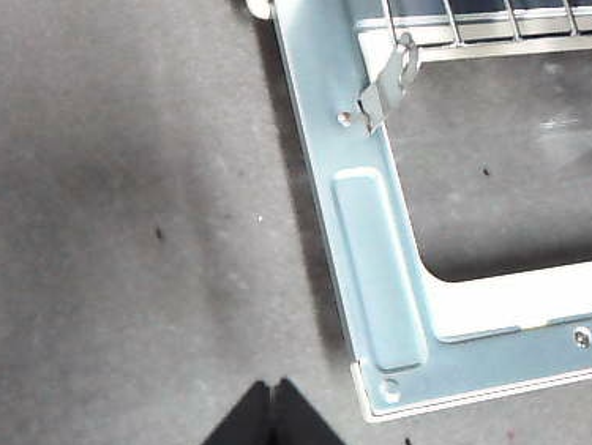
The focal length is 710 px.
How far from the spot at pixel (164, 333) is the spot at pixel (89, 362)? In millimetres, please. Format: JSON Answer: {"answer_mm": 29}
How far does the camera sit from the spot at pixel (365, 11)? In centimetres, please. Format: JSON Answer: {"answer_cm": 28.5}
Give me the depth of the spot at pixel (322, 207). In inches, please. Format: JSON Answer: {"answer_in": 10.0}
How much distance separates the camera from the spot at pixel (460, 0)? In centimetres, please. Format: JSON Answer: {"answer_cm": 30.1}
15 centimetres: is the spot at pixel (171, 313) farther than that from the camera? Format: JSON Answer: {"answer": true}
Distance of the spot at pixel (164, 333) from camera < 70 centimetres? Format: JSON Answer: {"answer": true}
